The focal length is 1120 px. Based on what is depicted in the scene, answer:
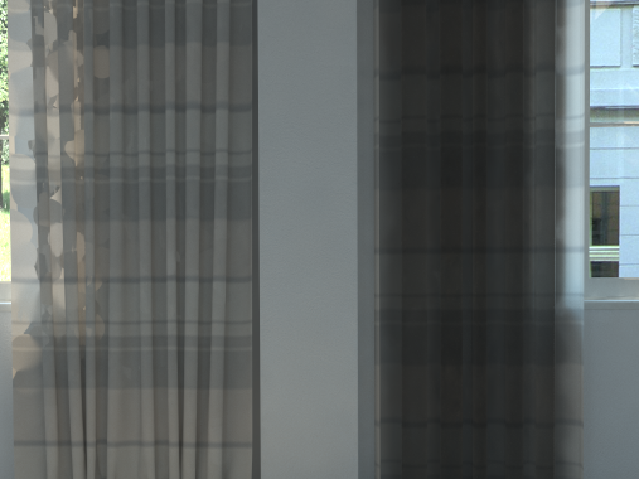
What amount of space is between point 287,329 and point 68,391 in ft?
2.93

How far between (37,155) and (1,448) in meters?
1.19

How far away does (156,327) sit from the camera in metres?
4.35

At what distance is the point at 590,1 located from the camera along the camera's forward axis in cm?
452

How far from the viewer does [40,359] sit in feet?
14.2

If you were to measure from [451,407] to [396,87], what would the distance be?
4.08 feet

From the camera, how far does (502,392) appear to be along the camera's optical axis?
4350 mm

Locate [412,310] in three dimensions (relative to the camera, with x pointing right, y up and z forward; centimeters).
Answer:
(35, -27, 425)

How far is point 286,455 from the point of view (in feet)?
14.0

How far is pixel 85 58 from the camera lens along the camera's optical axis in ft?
14.2

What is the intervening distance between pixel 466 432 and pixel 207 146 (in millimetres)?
1497

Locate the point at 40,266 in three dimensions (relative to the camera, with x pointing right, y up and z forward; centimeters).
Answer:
(-109, -10, 429)

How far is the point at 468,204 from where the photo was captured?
4357 millimetres

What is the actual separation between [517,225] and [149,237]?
1.39m

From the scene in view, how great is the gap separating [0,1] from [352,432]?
226 centimetres

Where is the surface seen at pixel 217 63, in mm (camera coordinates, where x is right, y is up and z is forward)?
(-395, 675, 4328)

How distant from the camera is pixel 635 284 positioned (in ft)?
14.7

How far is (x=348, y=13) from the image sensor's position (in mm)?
4302
